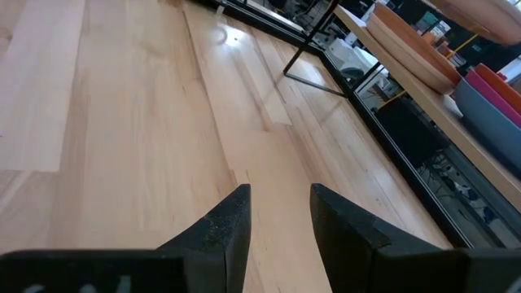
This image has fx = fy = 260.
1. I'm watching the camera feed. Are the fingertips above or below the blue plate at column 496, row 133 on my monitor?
Below.
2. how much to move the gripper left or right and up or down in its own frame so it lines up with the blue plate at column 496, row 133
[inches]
Right: 9.4 in, down: 1.0 in.
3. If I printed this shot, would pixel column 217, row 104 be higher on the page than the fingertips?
Yes.
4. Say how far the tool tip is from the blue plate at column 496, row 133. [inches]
Roughly 11.6 in.
